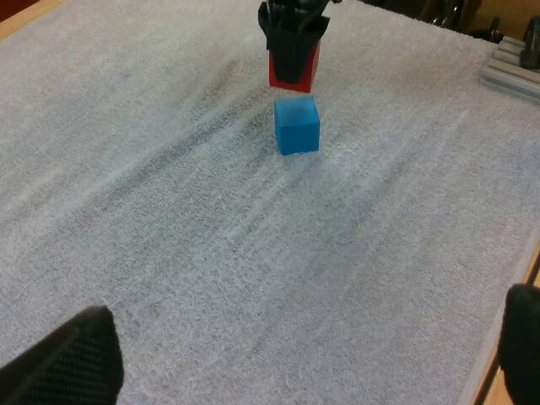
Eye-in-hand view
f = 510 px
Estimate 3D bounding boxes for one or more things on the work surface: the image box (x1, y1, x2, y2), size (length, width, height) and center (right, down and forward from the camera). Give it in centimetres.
1. blue cube: [274, 96, 320, 155]; [4.3, 3.9, 2.9]; [2.3, -7.0, 47.3] cm

